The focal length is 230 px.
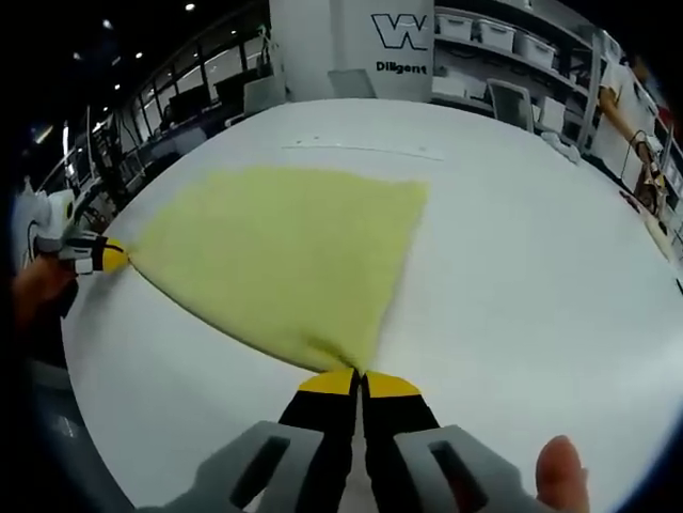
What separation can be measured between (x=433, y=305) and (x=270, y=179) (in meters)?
0.249

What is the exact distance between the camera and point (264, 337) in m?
0.134

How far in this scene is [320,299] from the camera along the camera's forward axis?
148 millimetres

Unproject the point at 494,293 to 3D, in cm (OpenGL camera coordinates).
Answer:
(10.7, -1.9, -14.9)

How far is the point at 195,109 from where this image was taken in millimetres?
1623

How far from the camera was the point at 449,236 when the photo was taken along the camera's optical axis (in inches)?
7.47

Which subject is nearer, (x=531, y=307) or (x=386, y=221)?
(x=531, y=307)

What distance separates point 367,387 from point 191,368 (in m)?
0.131

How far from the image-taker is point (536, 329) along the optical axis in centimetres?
12.5

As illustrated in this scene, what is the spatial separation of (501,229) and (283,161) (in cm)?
31.8

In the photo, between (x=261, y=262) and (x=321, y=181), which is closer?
(x=261, y=262)

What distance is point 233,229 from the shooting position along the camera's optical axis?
0.662ft

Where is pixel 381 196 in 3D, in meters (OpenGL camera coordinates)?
(0.028, 0.076, -0.227)

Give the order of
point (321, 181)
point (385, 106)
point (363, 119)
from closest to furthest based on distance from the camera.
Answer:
point (321, 181)
point (363, 119)
point (385, 106)

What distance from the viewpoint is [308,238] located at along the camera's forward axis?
186 mm

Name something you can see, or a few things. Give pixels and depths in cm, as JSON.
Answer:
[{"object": "garment", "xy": [288, 252], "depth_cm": 17.7}]

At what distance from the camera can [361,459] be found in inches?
3.48

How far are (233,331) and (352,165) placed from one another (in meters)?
0.252
